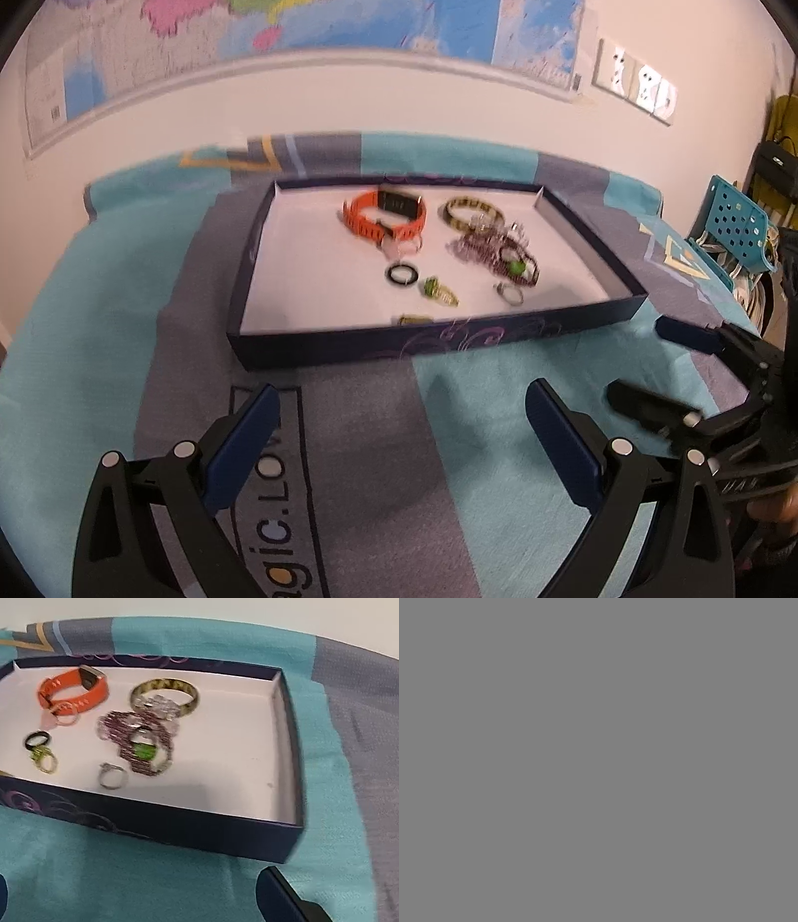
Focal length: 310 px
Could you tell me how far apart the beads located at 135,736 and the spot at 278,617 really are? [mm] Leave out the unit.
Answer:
249
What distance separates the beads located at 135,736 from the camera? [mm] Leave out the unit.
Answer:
217
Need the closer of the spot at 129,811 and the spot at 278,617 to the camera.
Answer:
spot at 129,811
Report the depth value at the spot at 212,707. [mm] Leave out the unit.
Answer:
270
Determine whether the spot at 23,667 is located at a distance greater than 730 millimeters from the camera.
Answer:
No
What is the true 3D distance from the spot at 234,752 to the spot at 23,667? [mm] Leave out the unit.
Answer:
261
